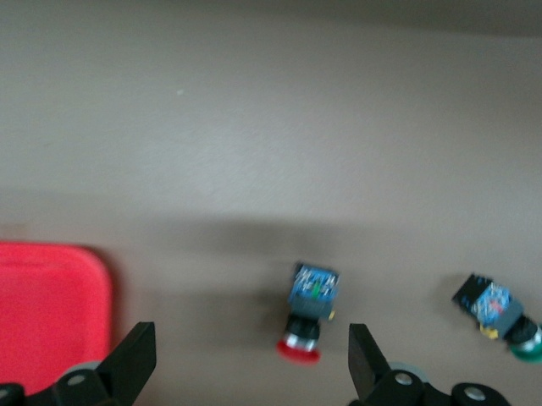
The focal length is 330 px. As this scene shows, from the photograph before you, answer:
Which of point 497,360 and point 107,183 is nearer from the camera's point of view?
point 107,183

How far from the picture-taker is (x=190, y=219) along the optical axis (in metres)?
0.287

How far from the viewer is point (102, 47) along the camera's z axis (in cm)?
27.7

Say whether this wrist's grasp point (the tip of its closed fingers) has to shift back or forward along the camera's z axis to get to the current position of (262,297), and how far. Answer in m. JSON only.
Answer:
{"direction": "forward", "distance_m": 0.131}

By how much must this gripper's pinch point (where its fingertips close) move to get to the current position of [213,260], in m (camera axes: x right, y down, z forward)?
(-0.043, -0.014, 0.126)

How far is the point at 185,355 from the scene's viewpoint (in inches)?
11.52

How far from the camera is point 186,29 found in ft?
0.920

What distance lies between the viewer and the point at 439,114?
0.297 metres

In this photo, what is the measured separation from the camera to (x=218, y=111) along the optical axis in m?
0.285

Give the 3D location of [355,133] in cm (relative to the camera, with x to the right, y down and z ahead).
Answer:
(7.3, -6.6, 29.3)

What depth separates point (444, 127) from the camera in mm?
298

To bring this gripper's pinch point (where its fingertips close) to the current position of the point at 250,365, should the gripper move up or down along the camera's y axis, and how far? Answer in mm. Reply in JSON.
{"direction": "down", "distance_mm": 83}

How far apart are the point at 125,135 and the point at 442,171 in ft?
0.932

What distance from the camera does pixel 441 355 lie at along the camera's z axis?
0.309 metres

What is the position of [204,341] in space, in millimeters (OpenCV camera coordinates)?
(-62, 121, 293)

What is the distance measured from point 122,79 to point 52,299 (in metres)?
0.198

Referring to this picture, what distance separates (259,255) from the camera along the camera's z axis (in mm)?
293

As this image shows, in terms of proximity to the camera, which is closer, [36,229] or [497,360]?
[36,229]

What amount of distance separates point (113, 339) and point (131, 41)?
0.850 feet

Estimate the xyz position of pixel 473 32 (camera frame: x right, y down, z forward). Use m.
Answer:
(0.182, -0.159, 0.296)

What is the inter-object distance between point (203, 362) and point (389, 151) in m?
0.254

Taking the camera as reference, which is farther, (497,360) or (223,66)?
(497,360)

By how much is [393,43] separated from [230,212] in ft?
0.688

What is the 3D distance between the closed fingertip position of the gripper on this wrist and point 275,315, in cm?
13.8

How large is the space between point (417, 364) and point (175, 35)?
0.370 m
